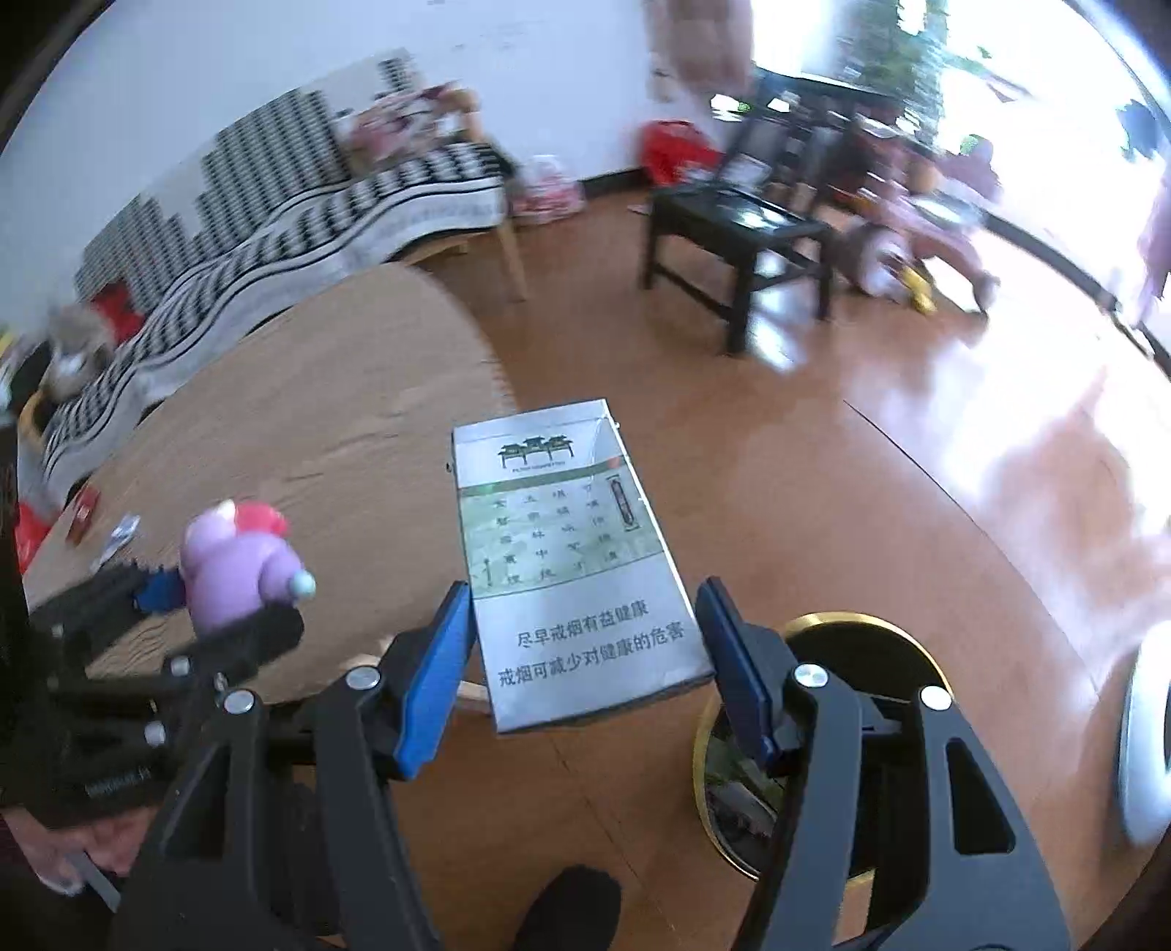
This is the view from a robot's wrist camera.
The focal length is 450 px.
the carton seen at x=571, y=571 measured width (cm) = 5.4
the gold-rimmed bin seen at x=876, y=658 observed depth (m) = 0.336
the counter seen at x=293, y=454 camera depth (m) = 0.283
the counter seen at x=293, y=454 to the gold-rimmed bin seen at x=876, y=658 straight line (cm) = 53.0
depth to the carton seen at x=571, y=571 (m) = 0.114
